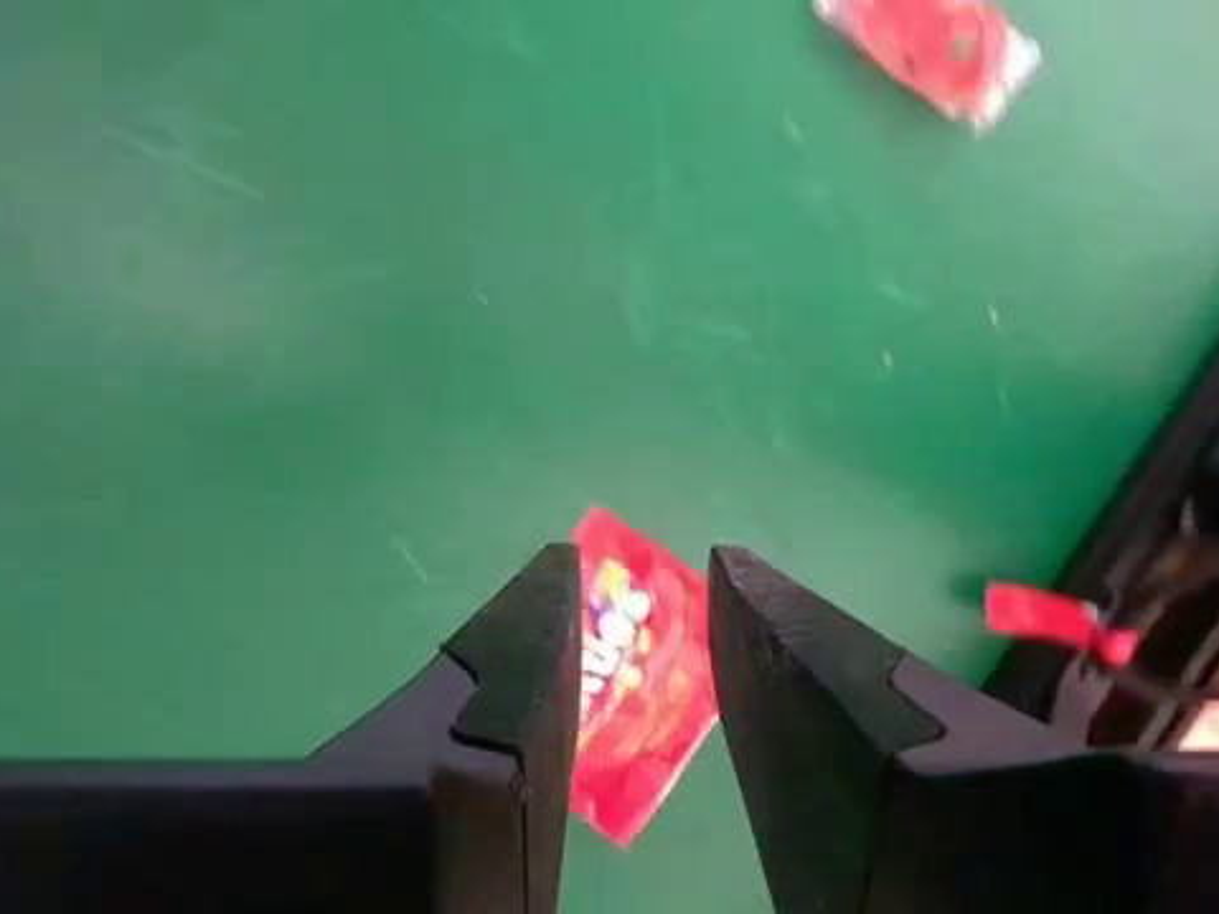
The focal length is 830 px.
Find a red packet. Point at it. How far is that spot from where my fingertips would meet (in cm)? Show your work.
Where the fingertips would meet: pixel (663, 595), depth ≈ 10.9 cm
Red packet: pixel (648, 712), depth ≈ 26.2 cm
Ahead = object depth - fingertip depth = 26.2 - 10.9 = 15.3 cm
Right of the fingertips ≈ 1.0 cm
Down from the fingertips ≈ 6.3 cm
Distance = √(ahead² + right² + down²) = √(15.3² + 1.0² + 6.3²) = 16.6 cm
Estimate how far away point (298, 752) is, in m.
0.242
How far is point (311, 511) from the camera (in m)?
0.233
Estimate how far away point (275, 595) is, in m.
0.234
